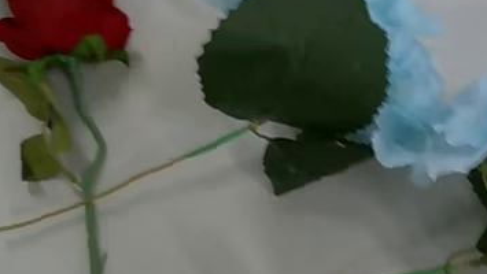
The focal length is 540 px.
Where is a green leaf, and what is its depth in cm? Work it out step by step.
Pixel: (316, 47)
Opposite edges: (206, 100), (382, 30)
Size in the image = √((382 − 206)² + (100 − 30)²) = 189 px
Real size ≈ 8.9 cm
Depth = focal length × real size ÷ size in the image = 540 × 8.9 ÷ 189 = 25.4 cm
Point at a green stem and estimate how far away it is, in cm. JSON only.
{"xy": [89, 178], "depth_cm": 37.0}
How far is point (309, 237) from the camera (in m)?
0.33
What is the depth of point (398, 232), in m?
0.32
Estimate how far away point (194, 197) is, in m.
0.35
